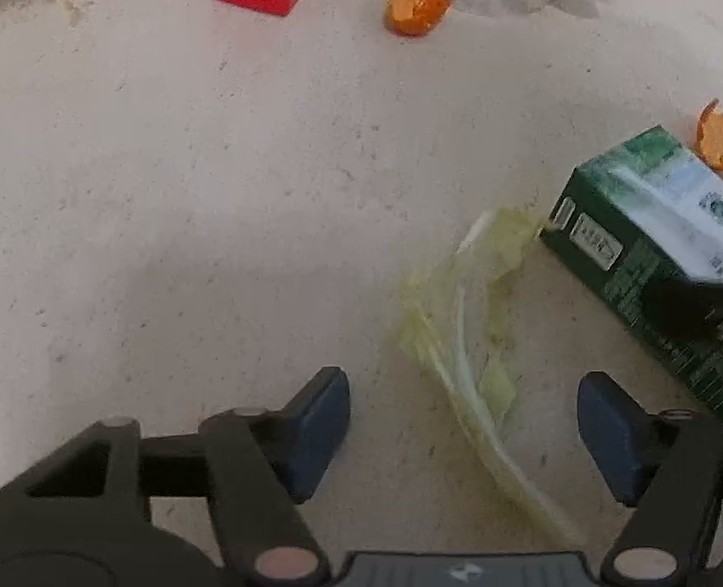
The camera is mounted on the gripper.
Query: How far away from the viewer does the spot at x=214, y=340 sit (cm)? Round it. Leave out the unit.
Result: 18
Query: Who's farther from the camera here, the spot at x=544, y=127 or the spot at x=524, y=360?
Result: spot at x=544, y=127
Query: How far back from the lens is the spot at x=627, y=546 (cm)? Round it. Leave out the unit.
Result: 6
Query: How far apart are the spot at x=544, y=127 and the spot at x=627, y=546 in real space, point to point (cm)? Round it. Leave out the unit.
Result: 23
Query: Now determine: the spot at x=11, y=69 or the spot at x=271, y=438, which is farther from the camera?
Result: spot at x=11, y=69
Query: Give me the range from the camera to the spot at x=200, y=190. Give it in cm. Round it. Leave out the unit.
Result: 21
